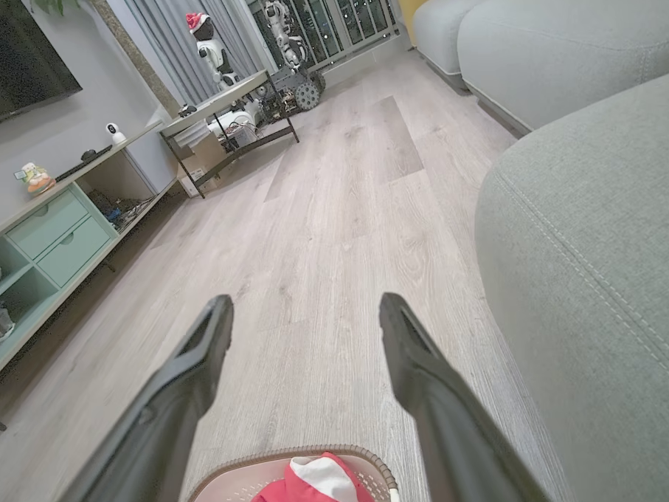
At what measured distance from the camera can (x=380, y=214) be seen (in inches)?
47.58

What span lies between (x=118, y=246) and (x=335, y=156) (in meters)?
1.523

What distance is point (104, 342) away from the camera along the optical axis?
1.311 m

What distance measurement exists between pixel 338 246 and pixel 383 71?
2.408 m

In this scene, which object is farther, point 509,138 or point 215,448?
point 509,138

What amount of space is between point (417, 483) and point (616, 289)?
411mm

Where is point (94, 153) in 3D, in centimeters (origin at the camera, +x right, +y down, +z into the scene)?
(-141.5, -57.1, 204.9)

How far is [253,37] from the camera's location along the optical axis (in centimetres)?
342.3

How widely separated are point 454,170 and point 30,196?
1.982 metres

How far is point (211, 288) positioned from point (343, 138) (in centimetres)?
117.6

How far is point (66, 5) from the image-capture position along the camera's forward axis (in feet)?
7.714

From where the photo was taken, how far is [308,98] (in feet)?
10.330

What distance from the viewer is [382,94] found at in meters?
2.480

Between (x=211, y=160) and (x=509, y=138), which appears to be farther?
(x=211, y=160)

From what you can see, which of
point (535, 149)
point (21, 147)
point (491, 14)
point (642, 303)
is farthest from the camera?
point (21, 147)

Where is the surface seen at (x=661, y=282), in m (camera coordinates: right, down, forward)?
(0.210, 0.020, 0.251)

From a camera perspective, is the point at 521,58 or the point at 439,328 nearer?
the point at 439,328

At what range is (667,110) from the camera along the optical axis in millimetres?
367

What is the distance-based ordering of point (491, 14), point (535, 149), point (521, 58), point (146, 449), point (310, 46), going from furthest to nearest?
point (310, 46)
point (491, 14)
point (521, 58)
point (535, 149)
point (146, 449)

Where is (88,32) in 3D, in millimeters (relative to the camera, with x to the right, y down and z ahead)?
(-1781, -1583, 2478)

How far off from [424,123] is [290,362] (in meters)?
1.294

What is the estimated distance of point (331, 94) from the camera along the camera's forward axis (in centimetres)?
320.4

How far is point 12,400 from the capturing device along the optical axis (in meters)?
1.268
